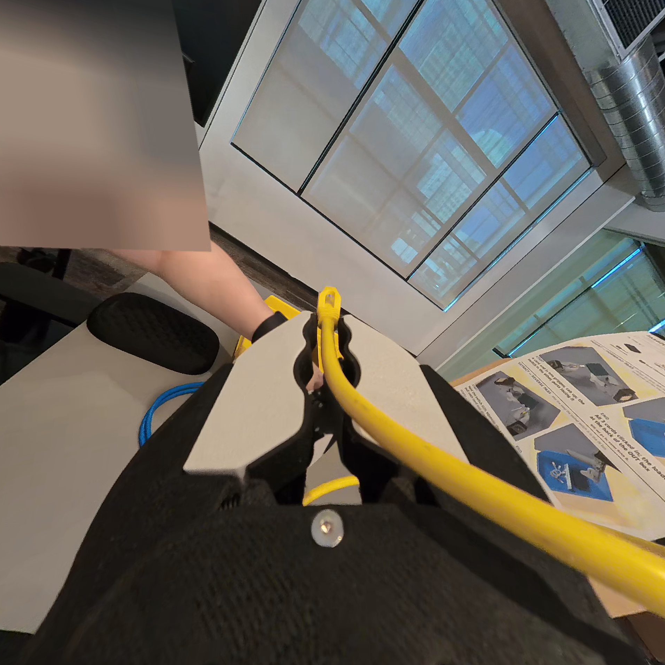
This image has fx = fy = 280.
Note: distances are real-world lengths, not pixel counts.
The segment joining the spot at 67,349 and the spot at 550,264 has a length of 12.5 ft.
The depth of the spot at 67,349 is 1.2 ft.
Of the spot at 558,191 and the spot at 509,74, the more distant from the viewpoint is the spot at 558,191.
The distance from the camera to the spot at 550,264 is 9.8 ft.
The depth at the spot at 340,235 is 9.7 ft.
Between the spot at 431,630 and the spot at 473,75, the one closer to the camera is the spot at 431,630.
